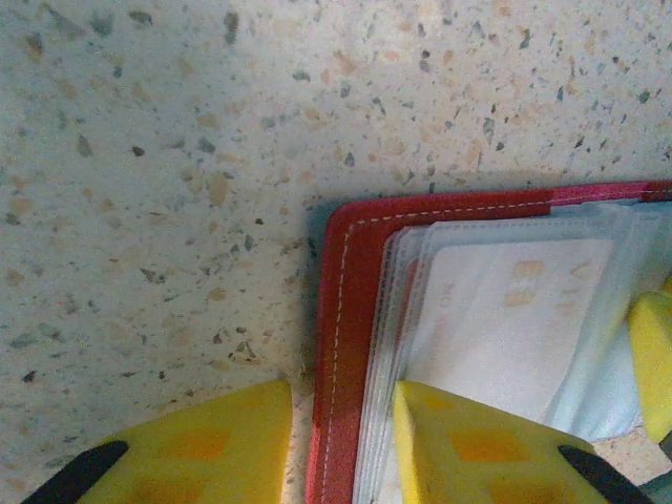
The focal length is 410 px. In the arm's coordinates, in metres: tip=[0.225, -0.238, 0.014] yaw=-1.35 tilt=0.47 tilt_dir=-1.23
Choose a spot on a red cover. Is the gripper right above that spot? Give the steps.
Red cover: at (341, 347)
Where the gripper would land: (336, 393)
Offset right in the image ~ 0.001 m
Offset up in the image ~ 0.013 m
Image right, in the arm's axes = (cos(yaw), sin(yaw)) = (cos(-1.35), sin(-1.35)) = (0.219, -0.976)
Image up, in the arm's axes = (-sin(yaw), cos(yaw)) = (0.976, 0.219)
Move = offset right * image right + offset up * image up = 0.001 * (0.219, -0.976) + 0.013 * (0.976, 0.219) = (0.013, 0.002) m
Goal = tip + move = (0.225, -0.238) + (0.013, 0.002) = (0.238, -0.236) m
Distance to move = sqrt(0.013**2 + 0.002**2) = 0.013 m
Lined up (within 0.02 m)? 0.013 < 0.02, so yes
